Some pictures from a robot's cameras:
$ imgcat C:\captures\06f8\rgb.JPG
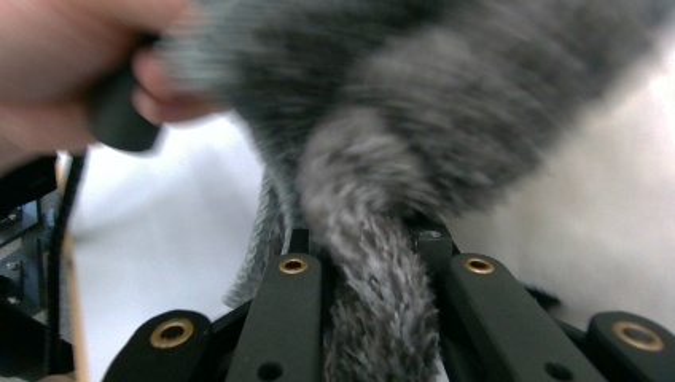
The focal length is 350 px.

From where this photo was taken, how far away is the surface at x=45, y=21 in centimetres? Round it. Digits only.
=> 9
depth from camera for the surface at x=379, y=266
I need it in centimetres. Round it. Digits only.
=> 7
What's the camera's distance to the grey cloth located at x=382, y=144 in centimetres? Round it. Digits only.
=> 8
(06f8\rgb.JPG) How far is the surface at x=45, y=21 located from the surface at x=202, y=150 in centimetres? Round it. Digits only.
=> 20
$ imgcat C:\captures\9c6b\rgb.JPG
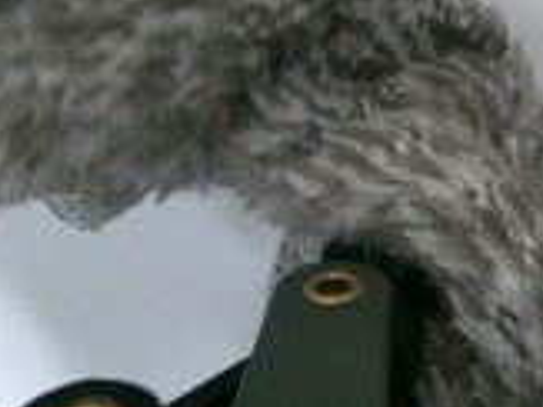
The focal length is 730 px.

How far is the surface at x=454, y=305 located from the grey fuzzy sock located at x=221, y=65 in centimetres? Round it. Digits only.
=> 4
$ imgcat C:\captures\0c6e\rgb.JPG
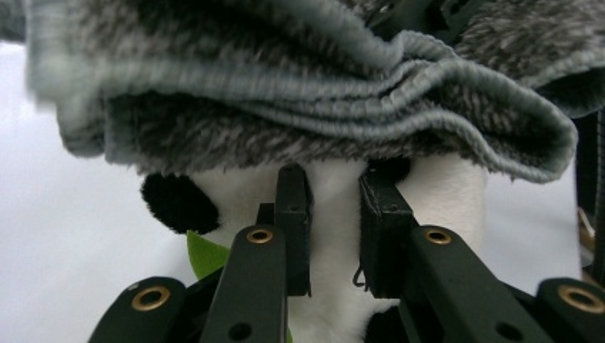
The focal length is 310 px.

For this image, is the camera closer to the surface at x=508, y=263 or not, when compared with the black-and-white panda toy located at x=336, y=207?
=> no
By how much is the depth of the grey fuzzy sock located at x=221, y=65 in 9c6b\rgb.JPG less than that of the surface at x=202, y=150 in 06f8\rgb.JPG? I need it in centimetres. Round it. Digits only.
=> 21
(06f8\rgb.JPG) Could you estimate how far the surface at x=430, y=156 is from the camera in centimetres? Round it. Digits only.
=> 9
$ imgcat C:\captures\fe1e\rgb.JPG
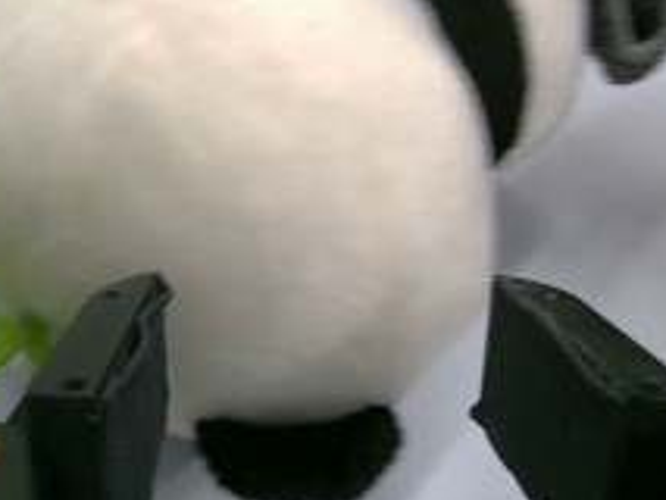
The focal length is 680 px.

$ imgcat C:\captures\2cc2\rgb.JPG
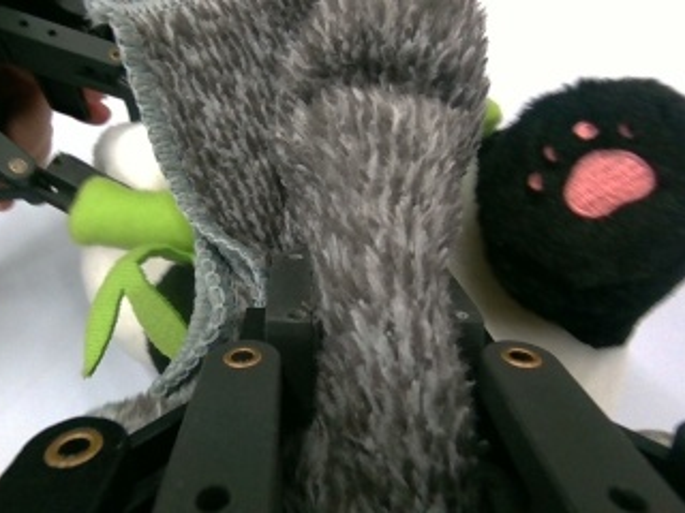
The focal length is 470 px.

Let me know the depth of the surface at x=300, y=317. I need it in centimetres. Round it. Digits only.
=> 8
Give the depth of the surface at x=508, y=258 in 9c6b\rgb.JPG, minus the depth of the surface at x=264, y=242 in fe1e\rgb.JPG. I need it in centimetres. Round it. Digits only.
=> -5
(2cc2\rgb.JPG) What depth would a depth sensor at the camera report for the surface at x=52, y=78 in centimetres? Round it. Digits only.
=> 18
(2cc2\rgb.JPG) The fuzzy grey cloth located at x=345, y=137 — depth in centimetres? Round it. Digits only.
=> 9
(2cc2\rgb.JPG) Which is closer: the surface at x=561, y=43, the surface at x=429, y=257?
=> surface at x=429, y=257
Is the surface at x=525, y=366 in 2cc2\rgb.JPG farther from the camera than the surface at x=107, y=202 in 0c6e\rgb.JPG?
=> no
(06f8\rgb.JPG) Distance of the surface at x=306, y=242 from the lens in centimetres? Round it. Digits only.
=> 9
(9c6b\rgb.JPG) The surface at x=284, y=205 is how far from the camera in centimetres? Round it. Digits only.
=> 8
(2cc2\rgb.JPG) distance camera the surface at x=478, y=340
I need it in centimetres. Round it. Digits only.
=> 8
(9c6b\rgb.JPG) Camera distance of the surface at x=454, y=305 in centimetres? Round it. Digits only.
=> 7
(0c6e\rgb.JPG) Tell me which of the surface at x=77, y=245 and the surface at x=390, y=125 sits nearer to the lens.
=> surface at x=390, y=125
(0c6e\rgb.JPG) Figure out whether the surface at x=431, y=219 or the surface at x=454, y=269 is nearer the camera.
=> surface at x=454, y=269
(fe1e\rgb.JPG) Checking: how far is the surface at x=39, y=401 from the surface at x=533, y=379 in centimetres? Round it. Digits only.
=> 6
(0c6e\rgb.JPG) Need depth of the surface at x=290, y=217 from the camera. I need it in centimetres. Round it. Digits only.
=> 8
